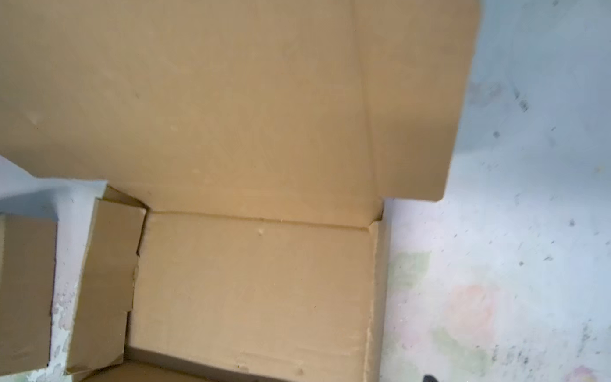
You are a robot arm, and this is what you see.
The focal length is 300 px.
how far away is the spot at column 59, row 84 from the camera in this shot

Roughly 21.1 cm.

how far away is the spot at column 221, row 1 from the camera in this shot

Roughly 13.6 cm.

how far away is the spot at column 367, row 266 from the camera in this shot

Roughly 26.3 cm.

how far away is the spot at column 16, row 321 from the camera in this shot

Roughly 34.8 cm.

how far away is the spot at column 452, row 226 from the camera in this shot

Roughly 24.7 cm.

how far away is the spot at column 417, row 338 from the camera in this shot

Roughly 23.6 cm.

